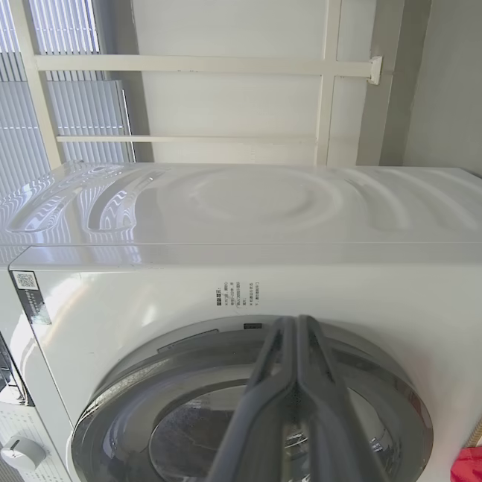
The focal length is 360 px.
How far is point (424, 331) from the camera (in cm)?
40.0
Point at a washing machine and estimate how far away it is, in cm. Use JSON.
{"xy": [107, 291], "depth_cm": 36.0}
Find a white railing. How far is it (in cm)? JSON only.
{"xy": [325, 68], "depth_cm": 92.5}
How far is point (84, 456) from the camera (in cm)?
42.3
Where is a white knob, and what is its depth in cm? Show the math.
Pixel: (21, 453)
Edge pixels: (8, 440), (36, 466)
Size in the image = √((36 − 8)² + (466 − 440)²) = 38 px
Actual size ≈ 5.1 cm
Depth = focal length × actual size ÷ size in the image = 360 × 5.1 ÷ 38 = 48.3 cm
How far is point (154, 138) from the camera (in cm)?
100.1
